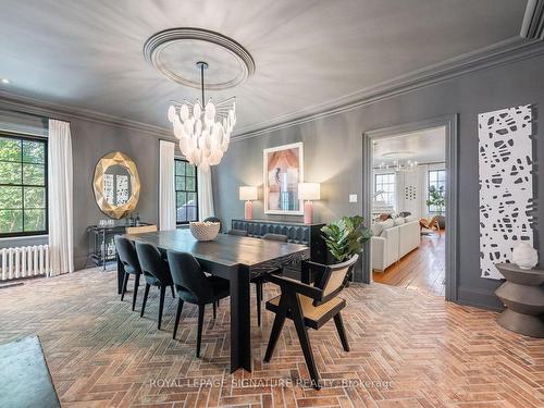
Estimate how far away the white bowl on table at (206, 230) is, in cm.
296.3
